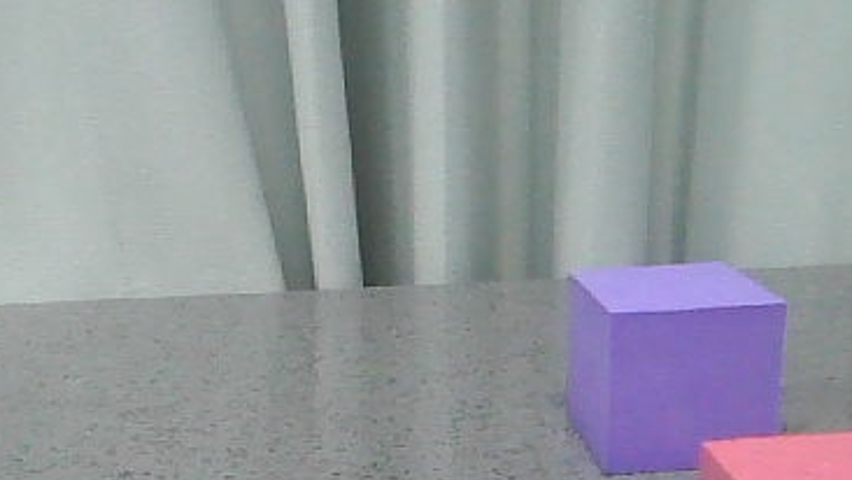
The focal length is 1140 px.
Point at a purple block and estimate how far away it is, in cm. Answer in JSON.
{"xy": [673, 346], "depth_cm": 38.8}
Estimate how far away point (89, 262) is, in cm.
65.6
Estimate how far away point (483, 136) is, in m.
0.657
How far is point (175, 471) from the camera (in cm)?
41.9
